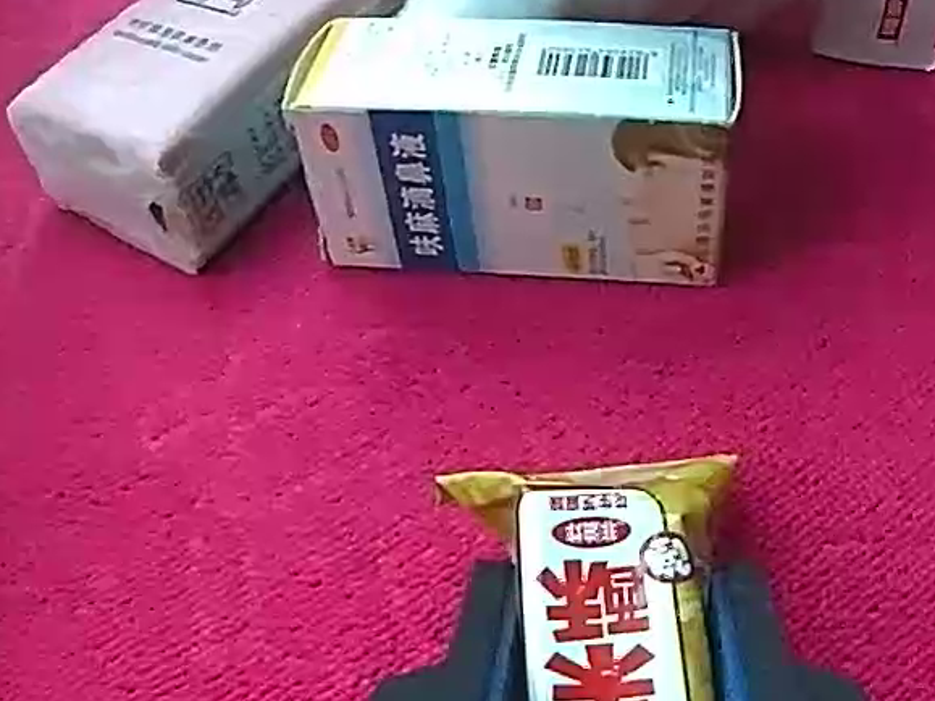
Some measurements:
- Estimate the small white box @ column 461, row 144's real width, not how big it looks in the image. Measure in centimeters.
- 4.1 cm
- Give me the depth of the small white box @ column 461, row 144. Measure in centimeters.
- 14.5 cm
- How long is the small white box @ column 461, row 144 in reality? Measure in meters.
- 0.066 m
